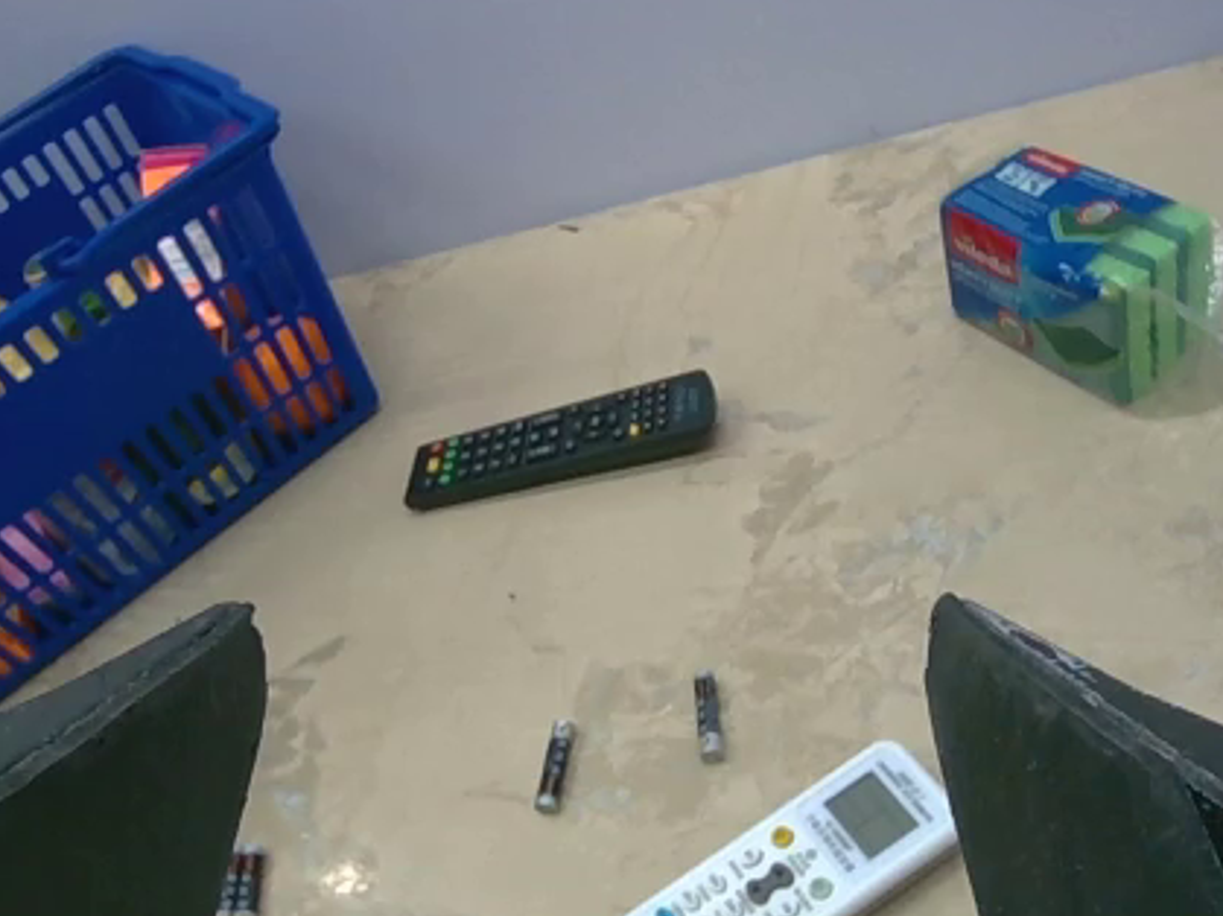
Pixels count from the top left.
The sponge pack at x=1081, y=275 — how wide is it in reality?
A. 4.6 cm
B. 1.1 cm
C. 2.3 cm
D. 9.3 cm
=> D
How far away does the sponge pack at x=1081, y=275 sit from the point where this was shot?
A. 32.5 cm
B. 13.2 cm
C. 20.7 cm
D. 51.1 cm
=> D
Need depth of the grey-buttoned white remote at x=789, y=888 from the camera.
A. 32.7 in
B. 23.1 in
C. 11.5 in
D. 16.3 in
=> D
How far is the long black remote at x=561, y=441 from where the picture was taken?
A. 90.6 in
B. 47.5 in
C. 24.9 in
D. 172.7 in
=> C
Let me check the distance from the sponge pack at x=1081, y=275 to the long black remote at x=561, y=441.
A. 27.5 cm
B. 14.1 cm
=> A
